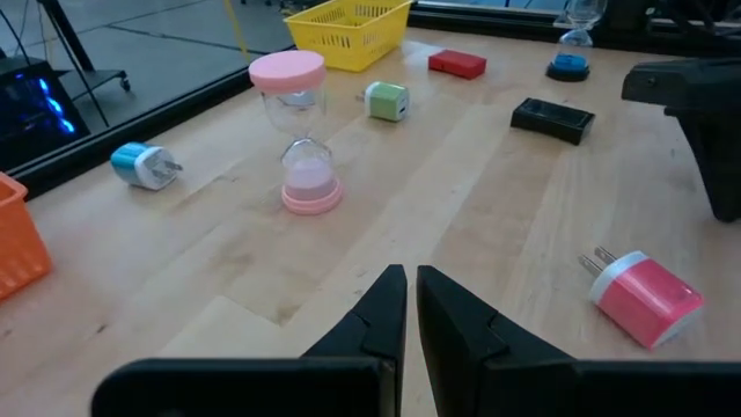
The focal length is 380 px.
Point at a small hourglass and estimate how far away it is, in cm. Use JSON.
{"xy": [286, 73], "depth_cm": 20.4}
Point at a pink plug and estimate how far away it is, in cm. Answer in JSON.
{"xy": [639, 293], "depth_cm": 17.0}
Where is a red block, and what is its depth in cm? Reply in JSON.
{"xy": [461, 64], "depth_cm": 43.0}
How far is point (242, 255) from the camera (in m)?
0.237
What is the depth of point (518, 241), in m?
0.234
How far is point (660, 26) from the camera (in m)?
0.473
